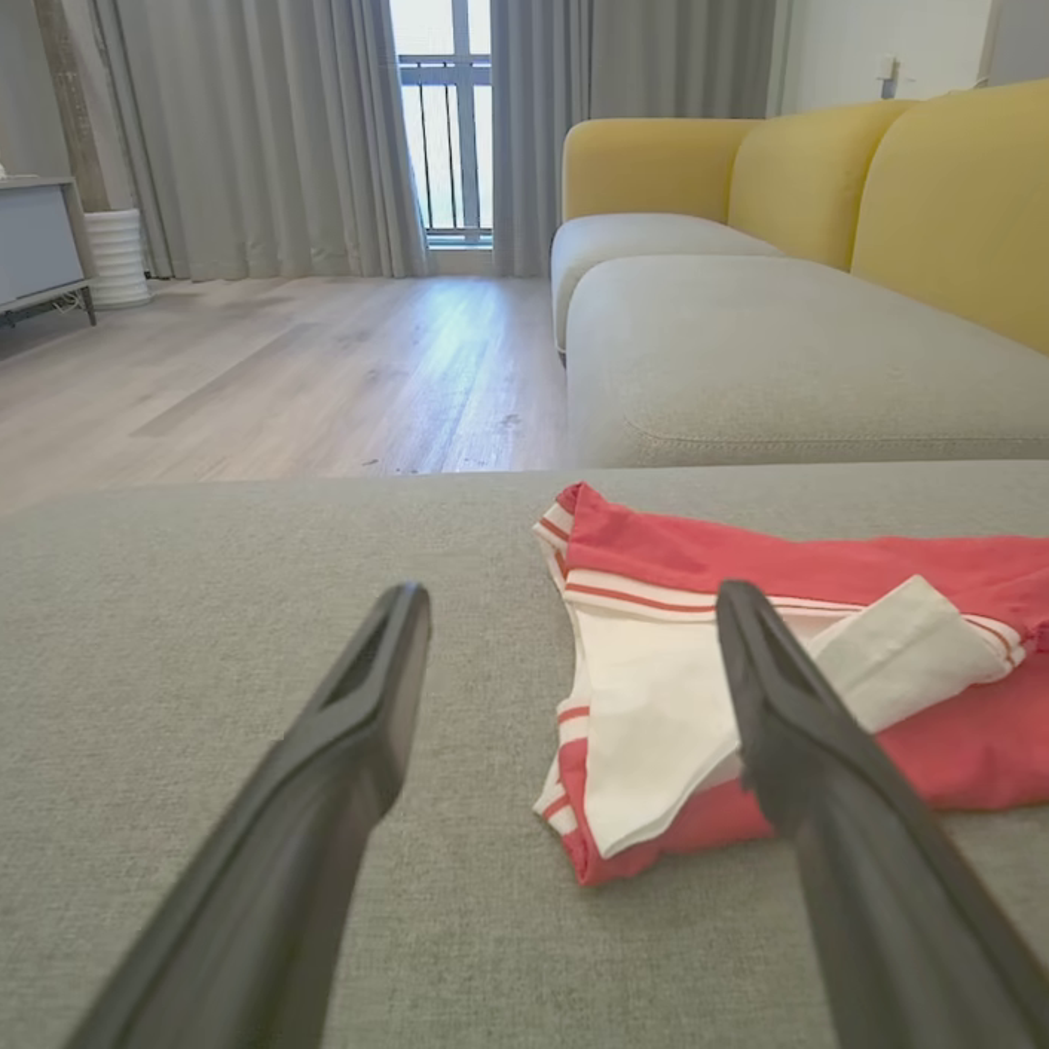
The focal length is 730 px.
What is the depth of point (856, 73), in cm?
227.5
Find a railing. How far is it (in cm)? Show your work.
Pixel: (440, 78)
Opposite edges: (412, 151), (488, 149)
Size in the image = √((488 - 412)² + (151 - 149)²) = 76 px
True size ≈ 36.7 cm
Distance = focal length × true size / size in the image = 730 × 36.7 / 76 = 352.5 cm
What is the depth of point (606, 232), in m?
2.005
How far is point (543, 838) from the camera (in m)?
0.209
